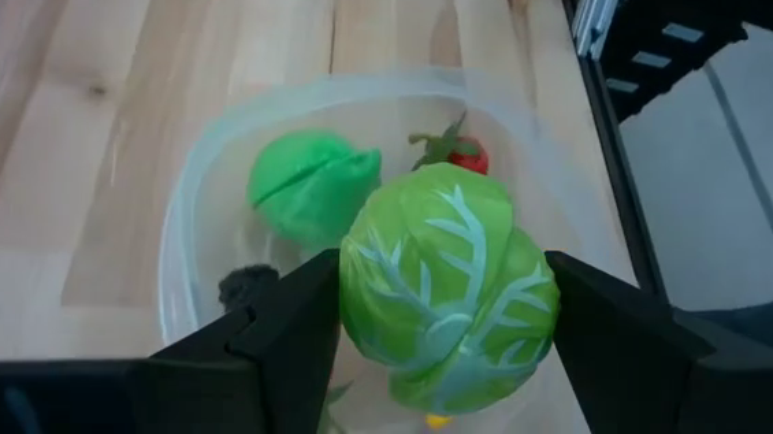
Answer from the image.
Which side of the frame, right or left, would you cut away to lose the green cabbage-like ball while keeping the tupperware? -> right
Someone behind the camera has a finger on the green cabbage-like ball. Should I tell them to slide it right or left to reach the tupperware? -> left
